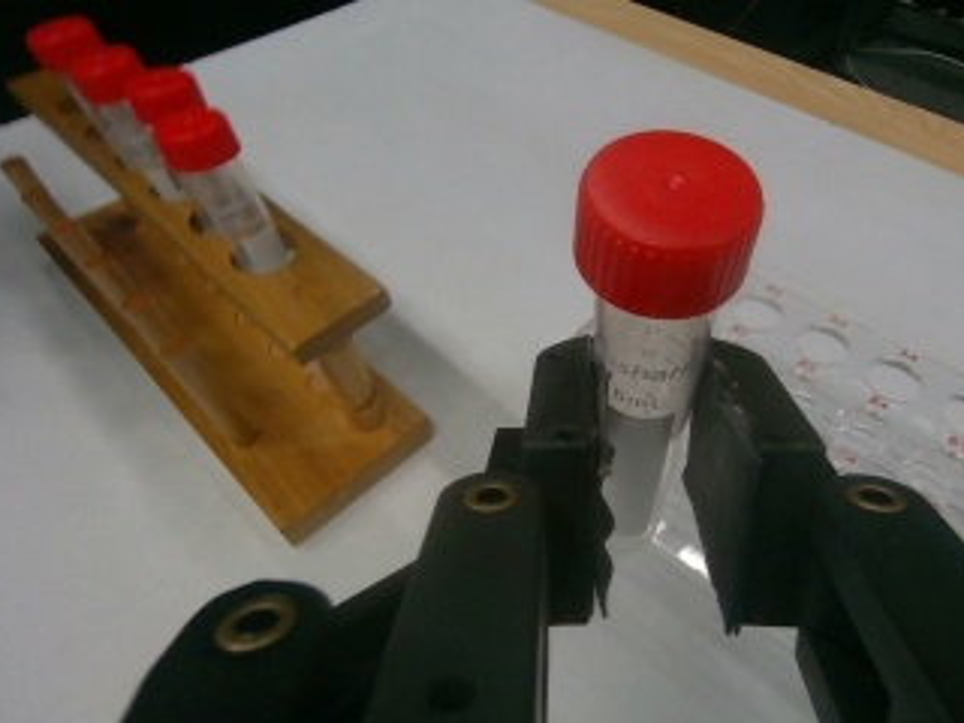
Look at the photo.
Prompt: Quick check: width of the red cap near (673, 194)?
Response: It's about 1.7 cm across.

